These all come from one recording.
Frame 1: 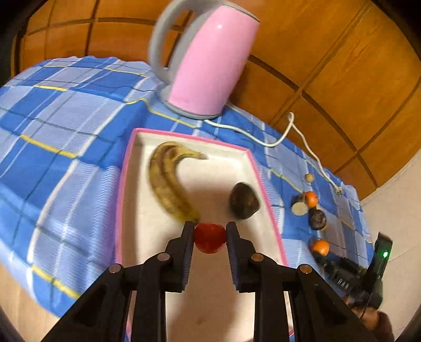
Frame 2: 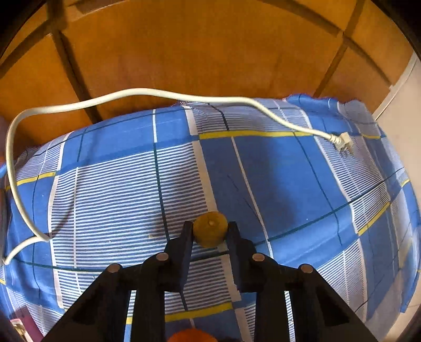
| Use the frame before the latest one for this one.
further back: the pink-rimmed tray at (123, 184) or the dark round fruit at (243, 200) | The dark round fruit. |
